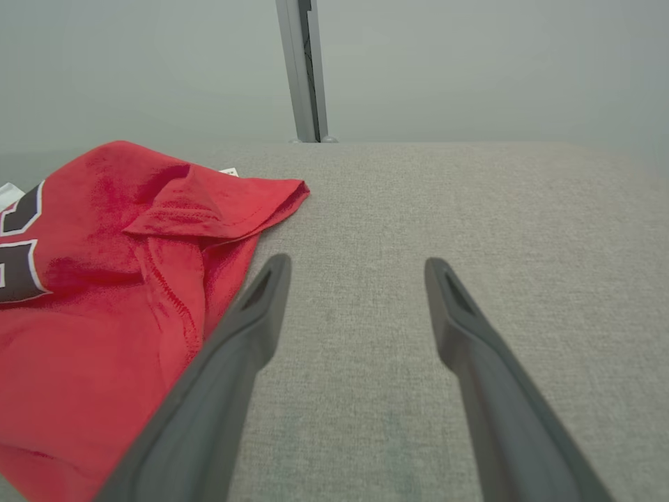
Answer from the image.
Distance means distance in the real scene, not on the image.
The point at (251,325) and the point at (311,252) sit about 0.164 metres from each other.
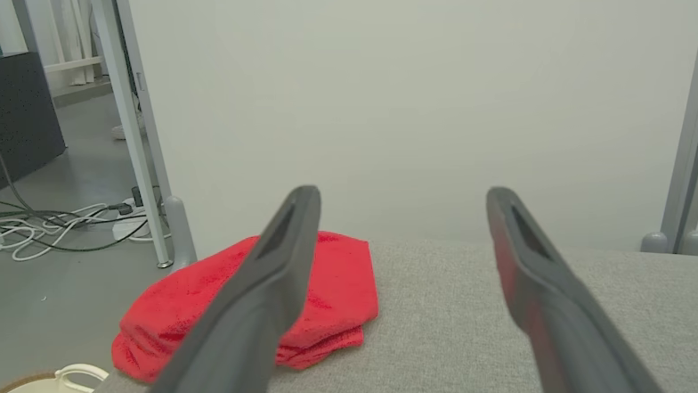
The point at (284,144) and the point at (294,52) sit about 0.178 metres from each other.
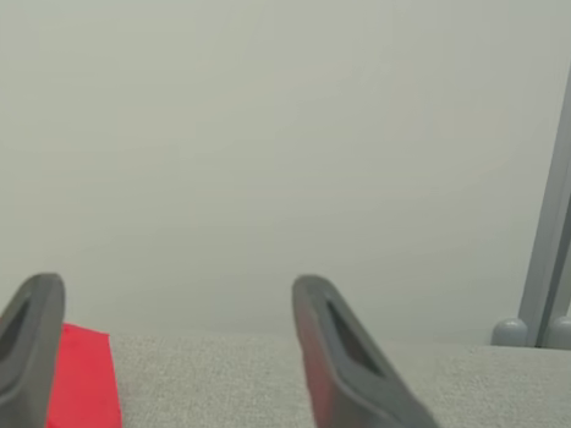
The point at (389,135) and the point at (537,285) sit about 0.268 metres from each other.
